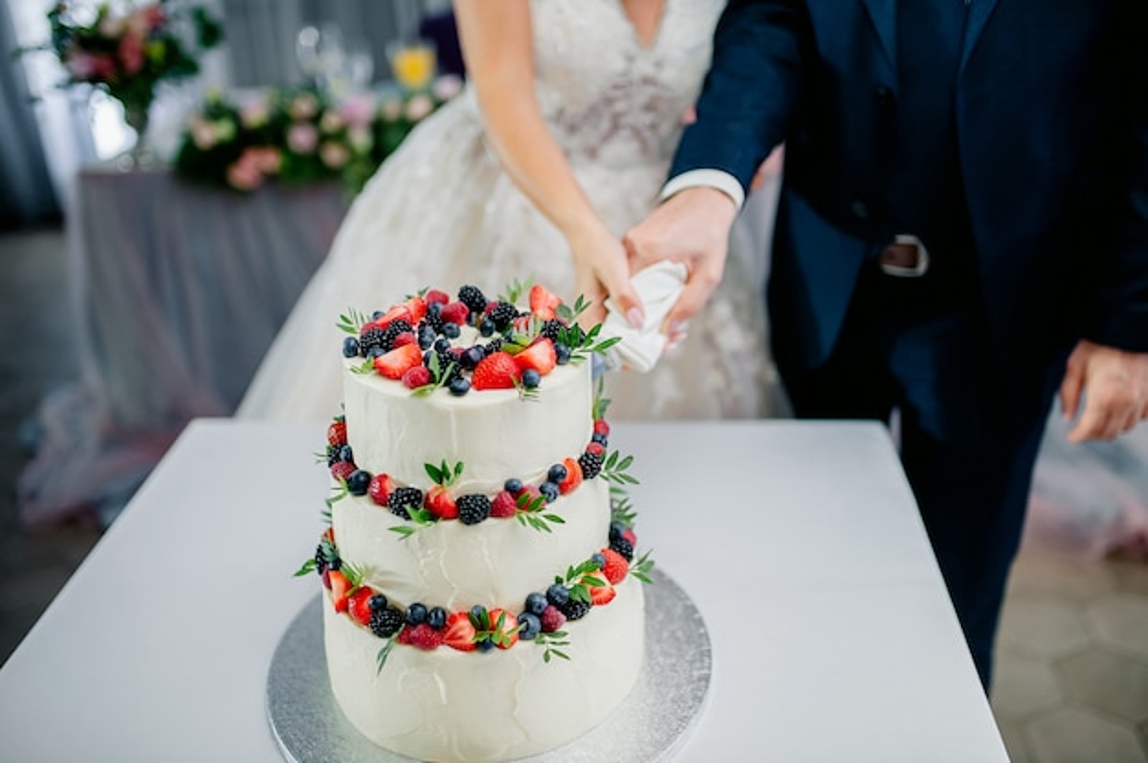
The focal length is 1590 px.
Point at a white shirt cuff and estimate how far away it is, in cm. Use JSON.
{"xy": [705, 182], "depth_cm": 163.3}
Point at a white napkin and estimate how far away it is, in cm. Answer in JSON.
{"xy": [657, 310], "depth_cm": 152.5}
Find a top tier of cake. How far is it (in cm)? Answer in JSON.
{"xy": [468, 428], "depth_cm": 122.4}
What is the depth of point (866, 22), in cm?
161.0
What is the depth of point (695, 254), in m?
1.58
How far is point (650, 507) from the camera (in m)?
1.59
